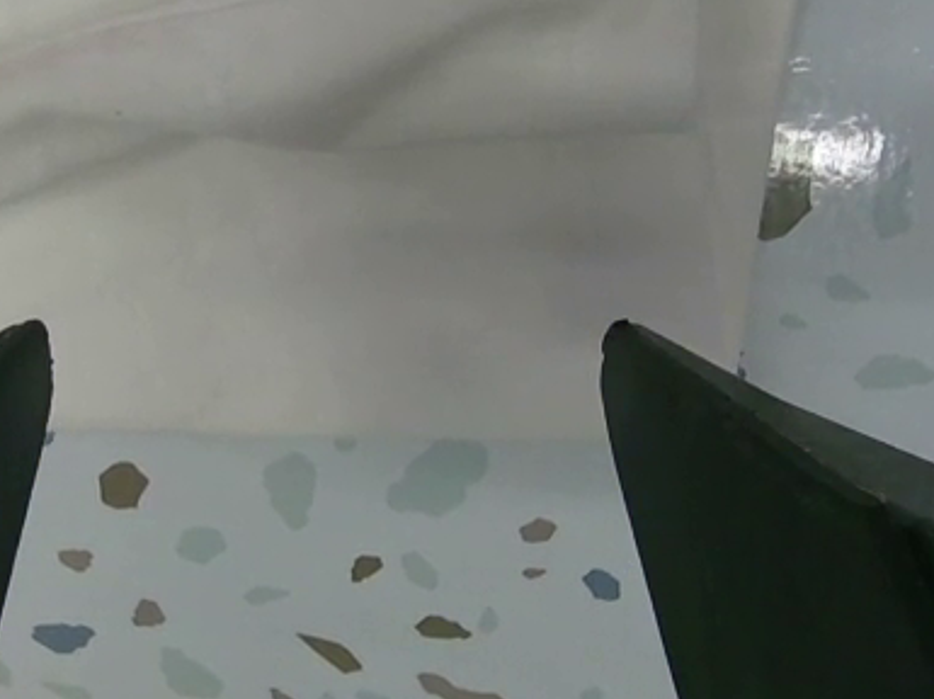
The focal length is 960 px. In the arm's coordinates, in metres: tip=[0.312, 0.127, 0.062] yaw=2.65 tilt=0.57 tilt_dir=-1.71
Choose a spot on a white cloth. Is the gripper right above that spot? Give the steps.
White cloth: pixel (326, 151)
Where the gripper would land: (381, 236)
Error right in the image ≈ -0.011 m
Error up in the image ≈ 0.017 m
Image right, in the arm's axes = (cos(yaw), sin(yaw)) = (cos(2.65), sin(2.65)) = (-0.882, 0.472)
Image up, in the arm's axes = (-sin(yaw), cos(yaw)) = (-0.472, -0.882)
Move = error right × image right + error up × image up = -0.011 × (-0.882, 0.472) + 0.017 × (-0.472, -0.882) = (0.002, -0.020) m
Goal = tip + move = (0.312, 0.127) + (0.002, -0.020) = (0.314, 0.107) m
Distance to move = √(0.002² + (-0.020)²) = 0.02010 m
Lined up (within 0.02 m)? 0.02010 ≥ 0.02, so no
